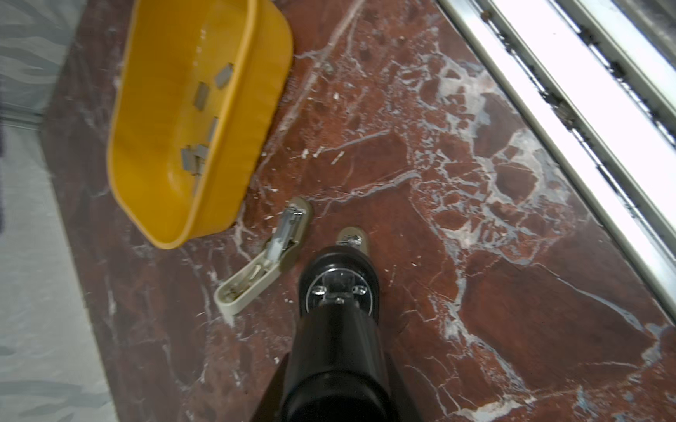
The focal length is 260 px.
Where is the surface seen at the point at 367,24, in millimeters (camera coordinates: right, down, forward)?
(25, -143, 218)

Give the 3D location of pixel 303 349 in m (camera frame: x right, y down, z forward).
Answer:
(-0.009, 0.034, 0.068)

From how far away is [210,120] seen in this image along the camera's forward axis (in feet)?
1.007

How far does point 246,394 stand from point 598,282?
34.0 centimetres

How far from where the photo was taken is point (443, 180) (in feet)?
0.634

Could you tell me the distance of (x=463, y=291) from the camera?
7.42 inches

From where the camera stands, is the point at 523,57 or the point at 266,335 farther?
the point at 266,335

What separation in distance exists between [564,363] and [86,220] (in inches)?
27.27

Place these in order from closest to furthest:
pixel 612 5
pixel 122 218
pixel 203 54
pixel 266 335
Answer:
pixel 612 5
pixel 266 335
pixel 203 54
pixel 122 218

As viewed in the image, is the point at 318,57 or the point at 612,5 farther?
the point at 318,57

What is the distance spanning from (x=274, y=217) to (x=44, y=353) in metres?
0.543

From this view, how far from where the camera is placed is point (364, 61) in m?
0.220

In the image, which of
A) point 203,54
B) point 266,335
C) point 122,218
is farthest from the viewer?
point 122,218

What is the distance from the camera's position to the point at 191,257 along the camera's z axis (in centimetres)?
34.0

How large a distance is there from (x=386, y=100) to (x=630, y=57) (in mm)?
140

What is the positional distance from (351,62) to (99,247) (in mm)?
526

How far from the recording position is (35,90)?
59.4 centimetres

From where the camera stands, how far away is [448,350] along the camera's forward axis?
7.64 inches

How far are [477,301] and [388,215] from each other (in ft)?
0.283

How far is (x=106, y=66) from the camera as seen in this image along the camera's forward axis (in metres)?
0.431

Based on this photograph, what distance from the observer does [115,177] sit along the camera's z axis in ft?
0.979

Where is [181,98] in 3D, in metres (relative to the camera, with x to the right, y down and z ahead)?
(-0.189, -0.127, 0.321)

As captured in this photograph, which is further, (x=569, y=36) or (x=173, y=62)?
(x=173, y=62)
